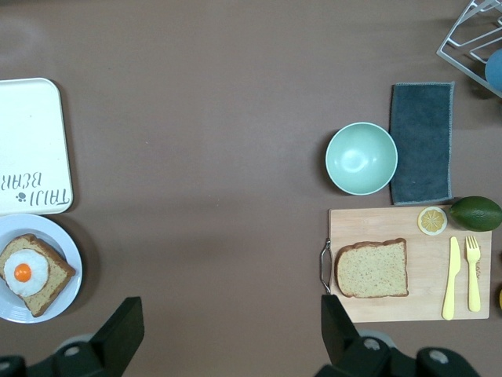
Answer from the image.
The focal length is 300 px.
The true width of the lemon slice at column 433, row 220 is 2.2 inches.
